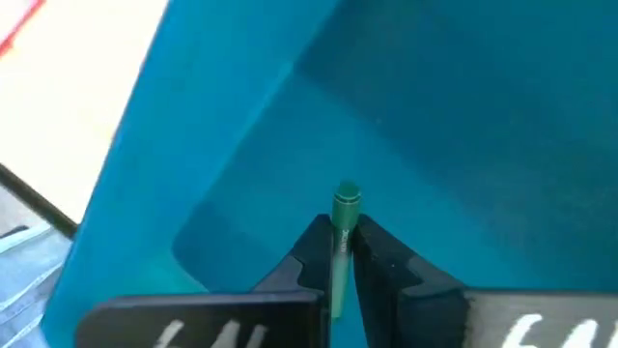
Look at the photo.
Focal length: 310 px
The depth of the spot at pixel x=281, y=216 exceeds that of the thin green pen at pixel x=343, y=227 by 58 millimeters.
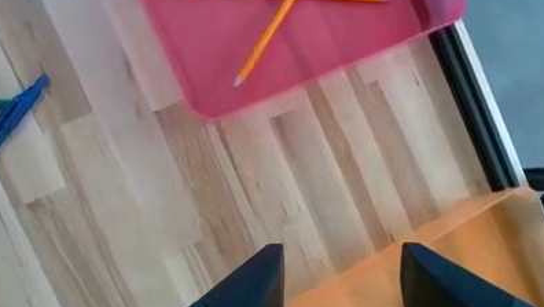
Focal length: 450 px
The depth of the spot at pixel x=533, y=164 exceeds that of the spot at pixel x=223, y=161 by 999 millimeters.
